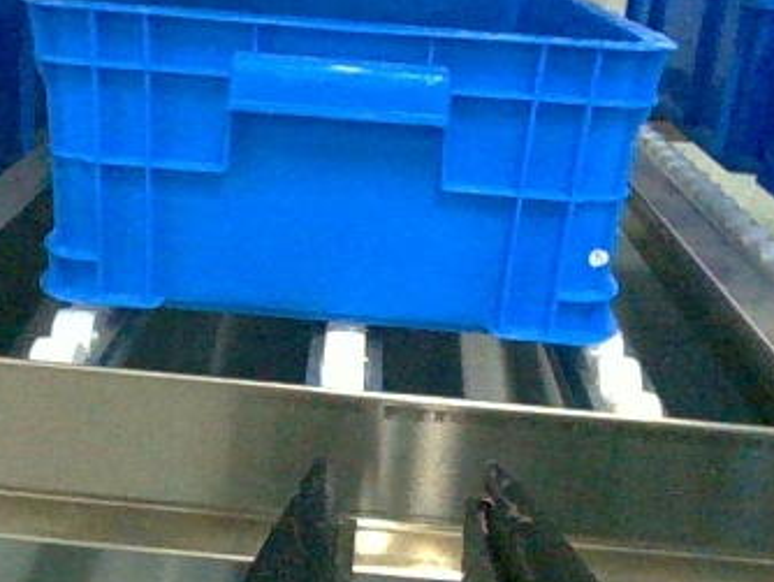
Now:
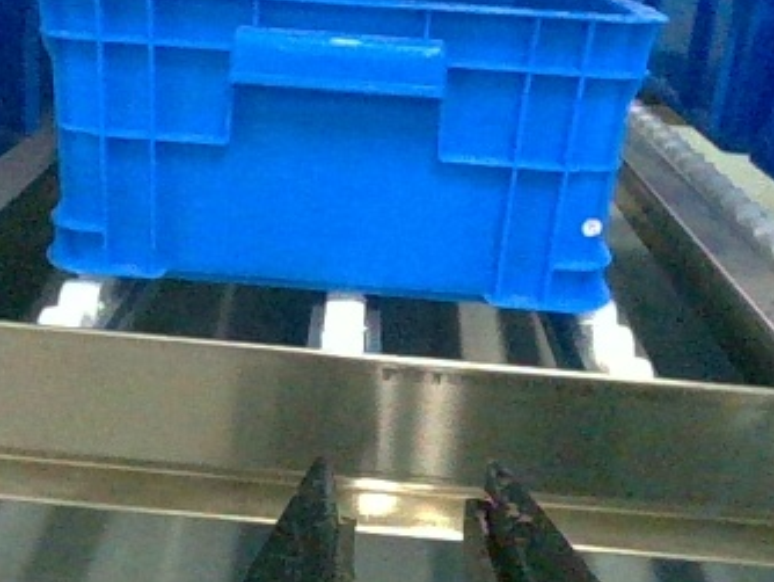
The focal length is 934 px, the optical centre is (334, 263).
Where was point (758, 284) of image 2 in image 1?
[768, 313]
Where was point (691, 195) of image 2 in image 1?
[697, 217]
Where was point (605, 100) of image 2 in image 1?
[614, 130]
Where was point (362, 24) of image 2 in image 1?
[364, 50]
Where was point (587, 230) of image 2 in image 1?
[594, 261]
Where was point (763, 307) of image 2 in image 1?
[773, 338]
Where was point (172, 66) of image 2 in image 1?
[169, 91]
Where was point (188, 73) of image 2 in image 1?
[186, 99]
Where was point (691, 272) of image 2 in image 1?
[698, 300]
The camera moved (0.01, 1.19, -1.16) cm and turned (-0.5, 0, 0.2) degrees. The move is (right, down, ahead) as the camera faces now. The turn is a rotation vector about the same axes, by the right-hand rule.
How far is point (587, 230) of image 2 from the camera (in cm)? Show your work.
Match in image 1: (594, 261)
Lens distortion: small
With the camera's turn undone = (594, 261) rotated by (0.5, 0, -0.2) degrees = (594, 252)
Disparity in y = 252 - 230 = 22 px
Pixels from centre = 252 - 263 = -11 px
Depth = (focal length × move down - pixels from centre × move ahead) / disparity = (934 × 1.19 - (-11) × (-1.16)) / 22 = (1111.46 - 12.76) / 22 = 1098.7 / 22 = 49.9 cm
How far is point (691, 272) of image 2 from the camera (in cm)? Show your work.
Match in image 1: (698, 300)
Lens distortion: small
With the camera's turn undone = (698, 300) rotated by (0.5, 0, -0.2) degrees = (698, 291)
Disparity in y = 291 - 272 = 19 px
Pixels from centre = 291 - 263 = 28 px
Depth = (focal length × move down - pixels from centre × move ahead) / disparity = (934 × 1.19 - 28 × (-1.16)) / 19 = (1111.46 - (-32.48)) / 19 = 1143.94 / 19 = 60.2 cm
